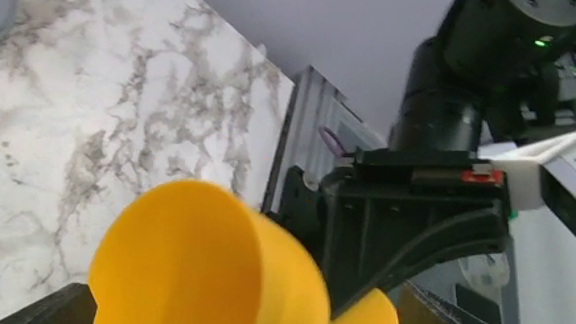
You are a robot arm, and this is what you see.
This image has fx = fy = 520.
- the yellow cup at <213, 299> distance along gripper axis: 3.3 cm
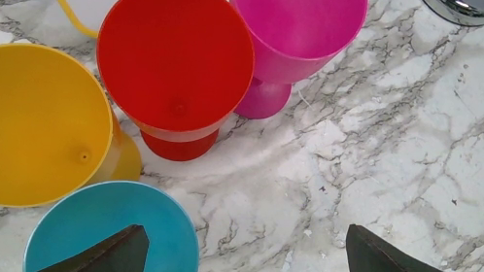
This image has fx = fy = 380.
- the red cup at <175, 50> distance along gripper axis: 15.3 cm
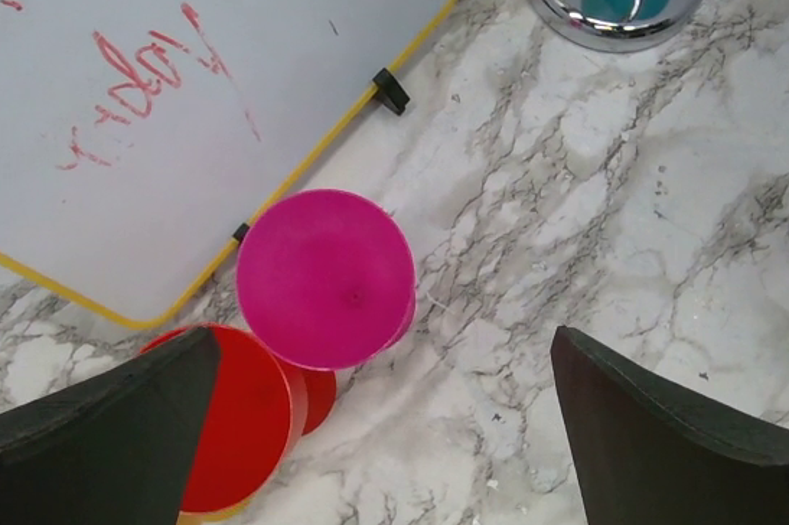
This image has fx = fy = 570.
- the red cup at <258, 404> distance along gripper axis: 6.4 cm
